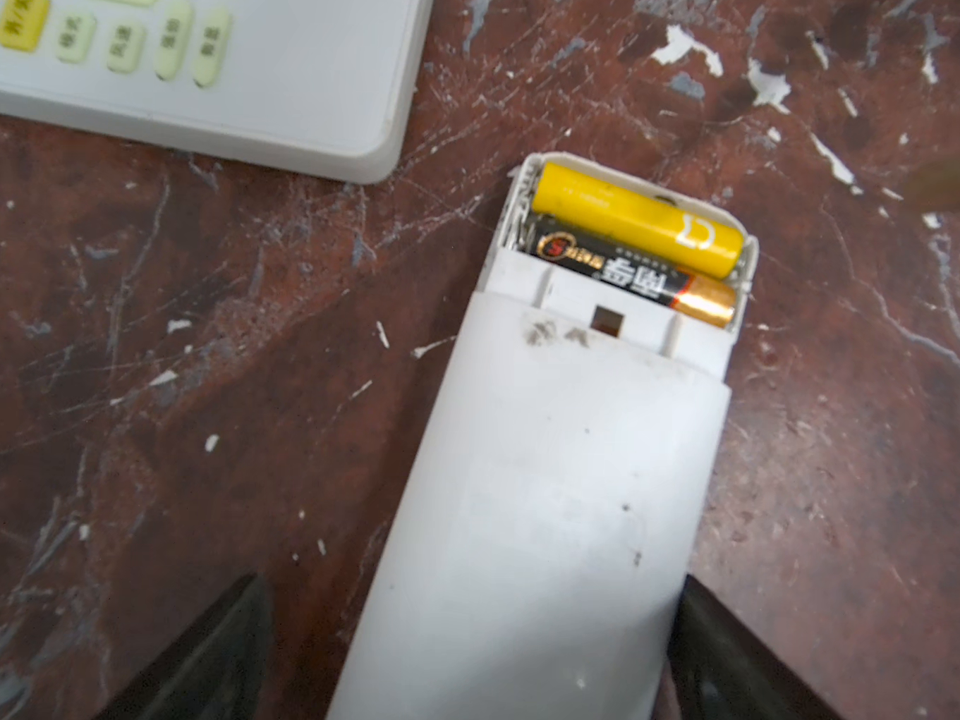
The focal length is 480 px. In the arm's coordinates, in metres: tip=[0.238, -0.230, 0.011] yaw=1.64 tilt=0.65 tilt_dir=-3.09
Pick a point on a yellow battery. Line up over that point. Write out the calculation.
Yellow battery: at (702, 245)
Where the gripper would land: (462, 607)
Error right in the picture ≈ 0.047 m
Error up in the picture ≈ 0.066 m
Picture right, in the arm's axes = (cos(yaw), sin(yaw)) = (cos(1.64), sin(1.64)) = (-0.069, 0.998)
Picture up, in the arm's axes = (-sin(yaw), cos(yaw)) = (-0.998, -0.069)
Move = error right × picture right + error up × picture up = 0.047 × (-0.069, 0.998) + 0.066 × (-0.998, -0.069) = (-0.069, 0.042) m
New position = tip + move = (0.238, -0.230) + (-0.069, 0.042) = (0.169, -0.188) m
Length of the move = √((-0.069)² + 0.042²) = 0.081 m
Already lined up (within 0.02 m)? 0.081 ≥ 0.02, so no
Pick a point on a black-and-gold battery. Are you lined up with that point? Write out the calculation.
Black-and-gold battery: at (697, 295)
Where the gripper would land: (462, 607)
Error right in the picture ≈ 0.046 m
Error up in the picture ≈ 0.057 m
Picture right, in the arm's axes = (cos(yaw), sin(yaw)) = (cos(1.64), sin(1.64)) = (-0.069, 0.998)
Picture up, in the arm's axes = (-sin(yaw), cos(yaw)) = (-0.998, -0.069)
Move = error right × picture right + error up × picture up = 0.046 × (-0.069, 0.998) + 0.057 × (-0.998, -0.069) = (-0.060, 0.042) m
New position = tip + move = (0.238, -0.230) + (-0.060, 0.042) = (0.178, -0.188) m
Length of the move = √((-0.060)² + 0.042²) = 0.073 m
Lined up (within 0.02 m)? 0.073 ≥ 0.02, so no
